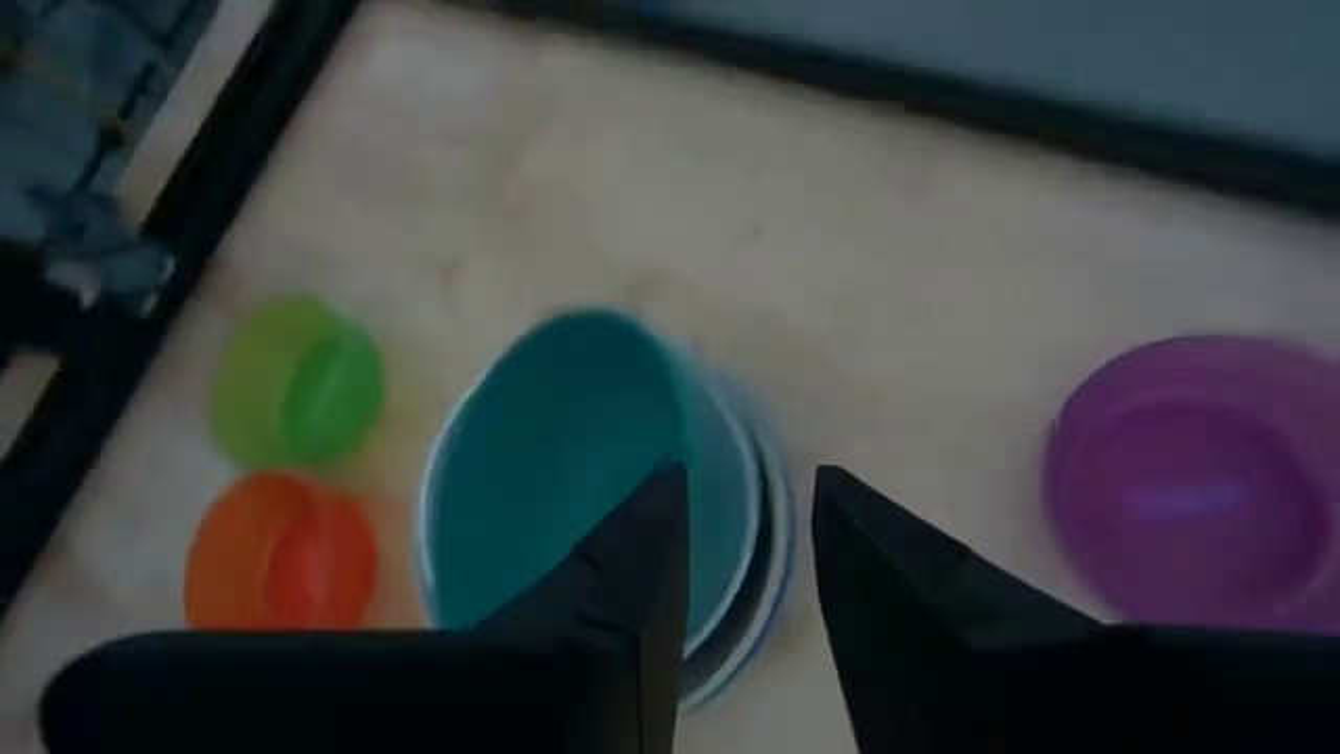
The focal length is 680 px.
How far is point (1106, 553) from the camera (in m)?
0.287
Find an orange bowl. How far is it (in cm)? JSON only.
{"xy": [281, 562], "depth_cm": 44.3}
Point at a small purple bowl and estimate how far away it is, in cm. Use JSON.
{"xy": [1194, 447], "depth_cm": 28.6}
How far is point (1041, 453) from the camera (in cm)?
30.8
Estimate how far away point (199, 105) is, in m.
0.600
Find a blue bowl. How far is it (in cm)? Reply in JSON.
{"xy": [593, 407], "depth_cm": 30.5}
